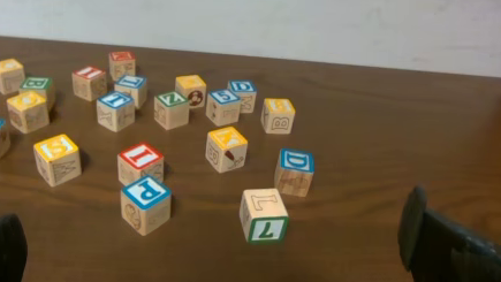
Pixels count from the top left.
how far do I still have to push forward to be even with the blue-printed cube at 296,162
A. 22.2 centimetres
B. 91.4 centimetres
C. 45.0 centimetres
A.
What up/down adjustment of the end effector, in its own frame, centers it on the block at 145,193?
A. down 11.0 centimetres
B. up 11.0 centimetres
A.
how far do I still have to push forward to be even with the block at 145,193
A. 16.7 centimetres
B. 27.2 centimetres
A.
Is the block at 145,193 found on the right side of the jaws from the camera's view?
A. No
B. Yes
A.
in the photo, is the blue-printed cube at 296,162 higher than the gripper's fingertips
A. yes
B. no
A.
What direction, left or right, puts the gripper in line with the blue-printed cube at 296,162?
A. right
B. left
A.
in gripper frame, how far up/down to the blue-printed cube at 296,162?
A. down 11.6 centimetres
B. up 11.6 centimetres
A.
